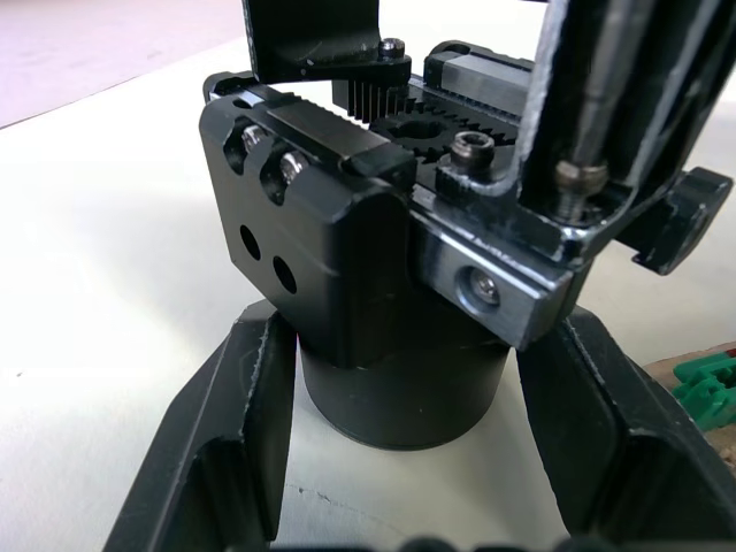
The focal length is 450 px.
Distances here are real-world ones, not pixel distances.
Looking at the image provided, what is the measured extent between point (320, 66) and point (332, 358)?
0.054 metres

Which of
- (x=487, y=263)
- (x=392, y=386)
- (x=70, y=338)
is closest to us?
(x=487, y=263)

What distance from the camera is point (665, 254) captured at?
6.8cm

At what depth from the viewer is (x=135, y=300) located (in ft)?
0.402

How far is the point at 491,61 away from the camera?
0.257ft

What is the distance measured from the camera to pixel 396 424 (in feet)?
0.277

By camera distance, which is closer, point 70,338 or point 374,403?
point 374,403

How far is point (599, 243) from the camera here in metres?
0.056

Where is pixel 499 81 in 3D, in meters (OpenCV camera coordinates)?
(0.022, -0.031, 0.073)

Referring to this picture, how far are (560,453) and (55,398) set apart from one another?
0.106m

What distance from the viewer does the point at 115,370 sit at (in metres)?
0.107

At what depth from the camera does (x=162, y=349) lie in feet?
0.364

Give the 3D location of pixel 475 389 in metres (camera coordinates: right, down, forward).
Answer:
(0.020, 0.021, 0.084)

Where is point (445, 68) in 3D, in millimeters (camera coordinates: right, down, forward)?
(14, -37, 80)

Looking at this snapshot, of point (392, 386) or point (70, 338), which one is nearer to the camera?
point (392, 386)

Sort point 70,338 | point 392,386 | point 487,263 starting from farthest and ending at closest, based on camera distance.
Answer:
point 70,338 → point 392,386 → point 487,263

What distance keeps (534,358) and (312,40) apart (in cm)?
6.9

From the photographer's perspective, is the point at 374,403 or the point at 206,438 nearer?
the point at 206,438

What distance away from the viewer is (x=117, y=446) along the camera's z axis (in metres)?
0.093

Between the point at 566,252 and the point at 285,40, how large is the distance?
0.197ft

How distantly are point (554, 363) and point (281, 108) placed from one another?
0.060m

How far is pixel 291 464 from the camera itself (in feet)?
0.308

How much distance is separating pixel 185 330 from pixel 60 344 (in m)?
0.032
